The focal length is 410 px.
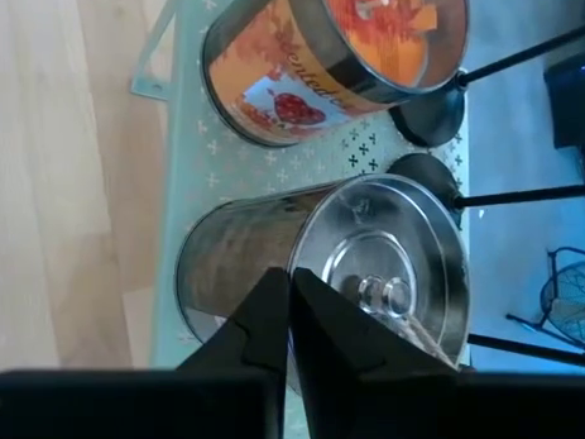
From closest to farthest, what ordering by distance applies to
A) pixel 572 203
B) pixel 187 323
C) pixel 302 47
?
pixel 302 47 → pixel 187 323 → pixel 572 203

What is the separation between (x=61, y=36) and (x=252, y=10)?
0.20 meters

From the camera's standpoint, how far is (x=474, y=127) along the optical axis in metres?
1.99

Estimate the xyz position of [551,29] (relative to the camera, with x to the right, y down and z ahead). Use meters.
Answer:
(1.464, -1.079, 2.465)

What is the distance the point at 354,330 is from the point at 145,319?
0.26 m

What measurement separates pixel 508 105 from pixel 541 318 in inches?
42.57

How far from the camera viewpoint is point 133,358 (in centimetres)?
29.2

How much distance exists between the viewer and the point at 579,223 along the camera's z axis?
8.117 feet

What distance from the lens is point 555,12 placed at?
250.7 centimetres

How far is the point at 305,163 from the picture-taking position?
0.22m

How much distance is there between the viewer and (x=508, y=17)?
2.23 m

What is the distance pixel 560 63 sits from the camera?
2.31m

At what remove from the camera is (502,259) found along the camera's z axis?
6.737 ft

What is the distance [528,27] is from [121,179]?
2.67 metres

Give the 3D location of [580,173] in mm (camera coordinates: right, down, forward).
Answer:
(1646, -262, 2514)

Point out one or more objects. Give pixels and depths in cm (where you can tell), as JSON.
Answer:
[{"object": "orange-labelled jar", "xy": [337, 55], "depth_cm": 13.2}, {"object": "lidded silver tin", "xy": [388, 276]}]

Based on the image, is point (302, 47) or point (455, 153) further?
point (455, 153)

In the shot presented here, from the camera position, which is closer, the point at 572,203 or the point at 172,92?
the point at 172,92
